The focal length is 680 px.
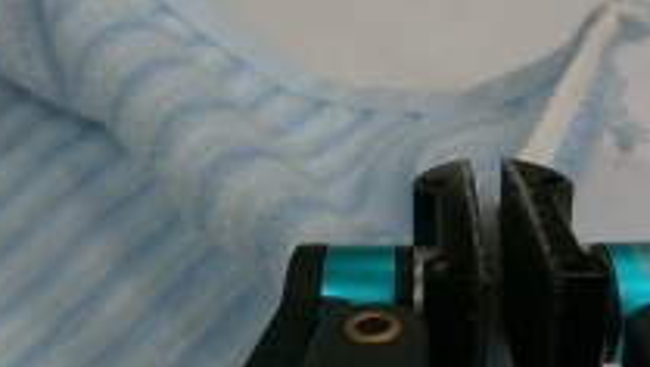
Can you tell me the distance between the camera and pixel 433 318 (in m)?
0.078

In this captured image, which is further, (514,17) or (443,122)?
(514,17)

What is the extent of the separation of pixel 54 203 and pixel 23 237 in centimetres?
1.4

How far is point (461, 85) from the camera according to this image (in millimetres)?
224

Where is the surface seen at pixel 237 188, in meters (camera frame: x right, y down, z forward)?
(-0.022, 0.001, 0.183)

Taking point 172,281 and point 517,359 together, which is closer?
point 517,359

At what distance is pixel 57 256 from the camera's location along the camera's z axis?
20.9cm

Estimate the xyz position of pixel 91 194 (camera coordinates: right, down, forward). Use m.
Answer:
(-0.072, 0.004, 0.224)

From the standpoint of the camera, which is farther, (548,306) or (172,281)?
(172,281)

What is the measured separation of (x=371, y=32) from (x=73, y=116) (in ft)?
0.360

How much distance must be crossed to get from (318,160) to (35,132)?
0.356 ft

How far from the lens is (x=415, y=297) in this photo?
79mm

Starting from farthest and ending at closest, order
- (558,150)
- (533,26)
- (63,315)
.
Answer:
1. (533,26)
2. (63,315)
3. (558,150)

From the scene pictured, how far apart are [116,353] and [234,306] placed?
32 millimetres

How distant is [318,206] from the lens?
0.591ft

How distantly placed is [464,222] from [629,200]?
0.115 metres

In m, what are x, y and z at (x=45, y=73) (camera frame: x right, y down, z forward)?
(-0.088, -0.035, 0.229)

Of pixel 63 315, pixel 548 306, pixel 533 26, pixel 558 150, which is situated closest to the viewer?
pixel 548 306

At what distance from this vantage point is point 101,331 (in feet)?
0.621

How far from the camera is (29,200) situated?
0.227 meters

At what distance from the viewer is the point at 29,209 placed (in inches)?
8.83

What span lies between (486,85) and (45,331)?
148mm

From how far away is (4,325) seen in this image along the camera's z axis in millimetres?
197
